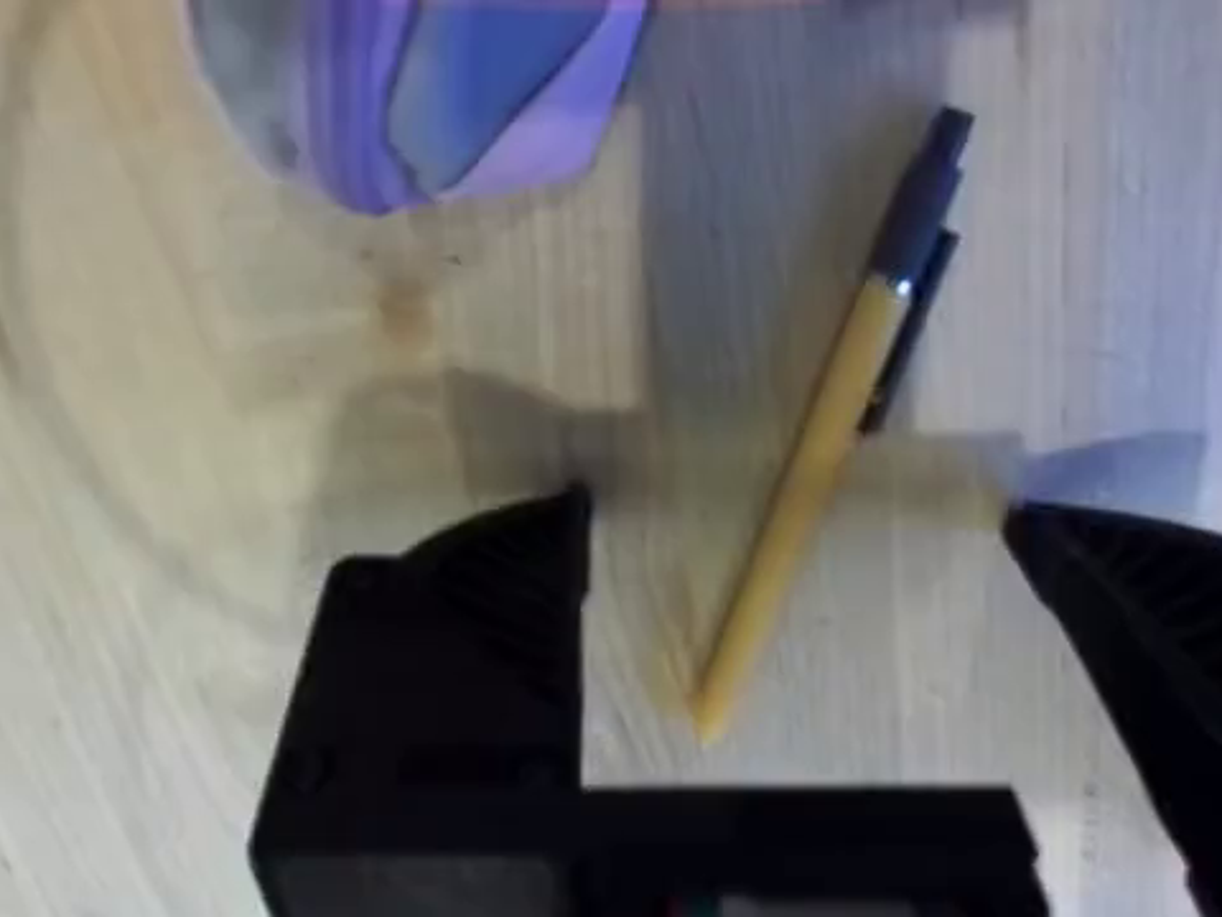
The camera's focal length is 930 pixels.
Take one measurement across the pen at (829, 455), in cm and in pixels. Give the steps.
Actual size: about 14.6 cm
Edges: (716, 739), (967, 115)
Size in the image = sqrt((967 - 716)^2 + (739 - 115)^2) = 673 px
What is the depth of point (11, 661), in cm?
22.1
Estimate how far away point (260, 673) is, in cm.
22.2
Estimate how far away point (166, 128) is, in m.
0.180
